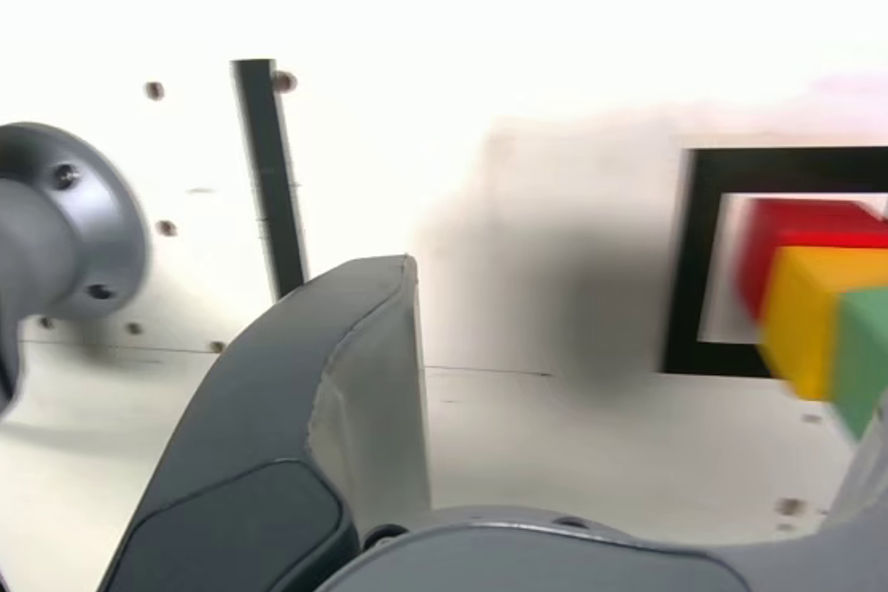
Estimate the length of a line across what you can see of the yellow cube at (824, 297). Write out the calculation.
True size ≈ 4.9 cm
Edges: (770, 367), (864, 248)
Apparent size = √((864 - 770)² + (367 - 248)²) = 152 px
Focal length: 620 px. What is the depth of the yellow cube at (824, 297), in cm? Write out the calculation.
Depth = focal length · true size / apparent size = 620 · 4.9 / 152 = 20.0 cm
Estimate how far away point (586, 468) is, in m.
0.331
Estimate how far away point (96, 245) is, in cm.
30.6
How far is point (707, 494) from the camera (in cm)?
32.4
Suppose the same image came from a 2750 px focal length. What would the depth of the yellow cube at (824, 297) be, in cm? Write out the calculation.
Depth = focal length · true size / apparent size = 2750 · 4.9 / 152 = 88.7 cm
